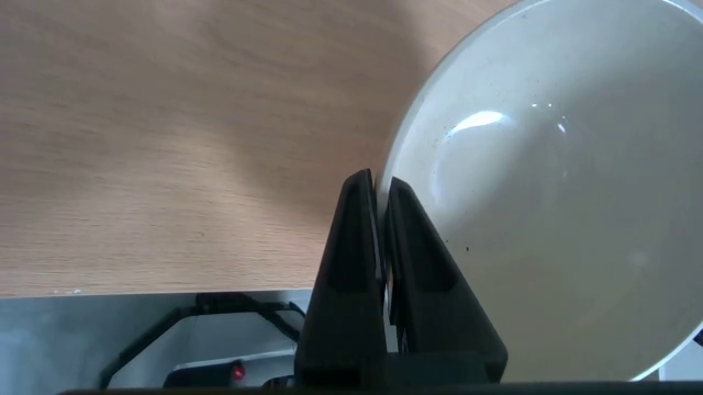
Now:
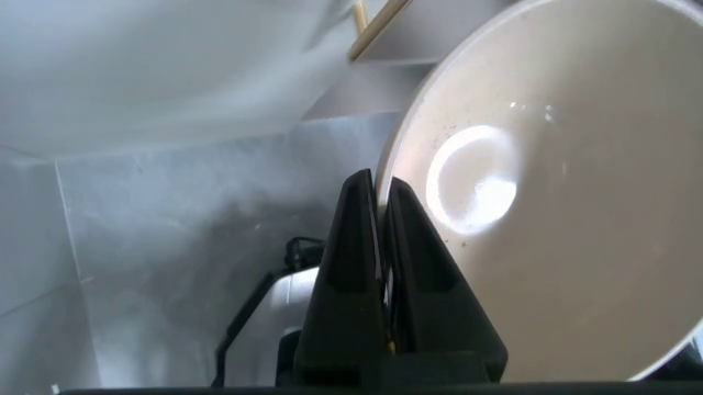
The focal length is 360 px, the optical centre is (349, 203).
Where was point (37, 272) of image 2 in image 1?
out of view
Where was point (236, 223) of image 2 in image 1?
hidden
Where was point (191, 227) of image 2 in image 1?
hidden
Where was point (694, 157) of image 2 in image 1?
out of view
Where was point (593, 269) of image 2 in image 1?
out of view
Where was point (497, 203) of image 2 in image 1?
out of view
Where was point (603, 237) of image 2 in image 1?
out of view
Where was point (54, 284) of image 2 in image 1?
out of view
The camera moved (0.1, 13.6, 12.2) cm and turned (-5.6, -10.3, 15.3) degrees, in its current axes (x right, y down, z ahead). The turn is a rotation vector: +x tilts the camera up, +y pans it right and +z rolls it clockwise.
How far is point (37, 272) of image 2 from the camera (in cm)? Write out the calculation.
In image 1: out of view, so can't triangulate
Depth by eye: about 53.6 cm
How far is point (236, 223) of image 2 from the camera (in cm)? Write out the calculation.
In image 1: hidden, so can't triangulate
Depth by eye: about 77.5 cm
